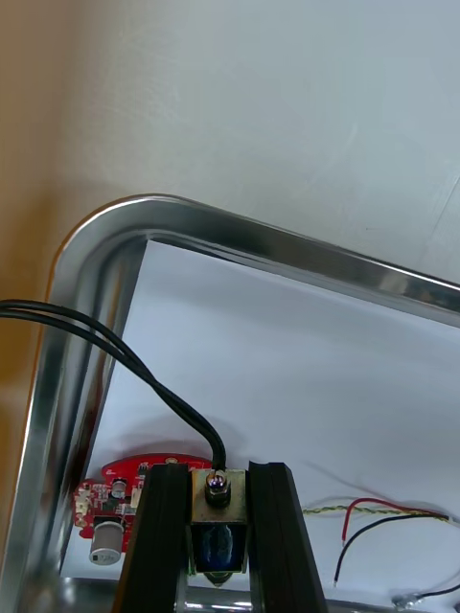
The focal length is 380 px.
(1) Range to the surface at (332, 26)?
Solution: ~5.7 inches
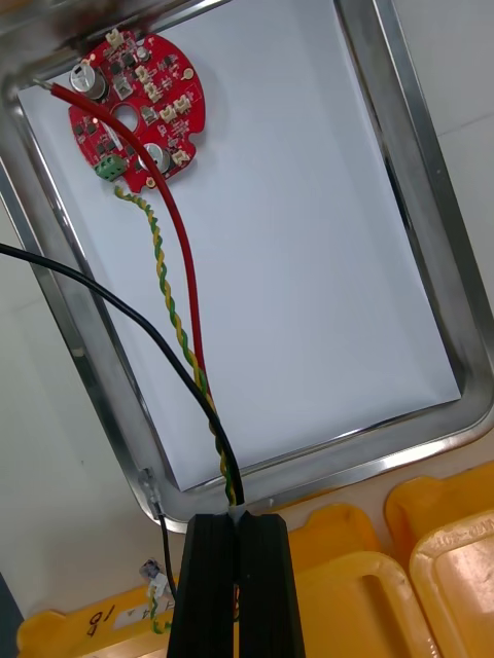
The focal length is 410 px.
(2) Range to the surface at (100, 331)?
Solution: ~10.9 inches
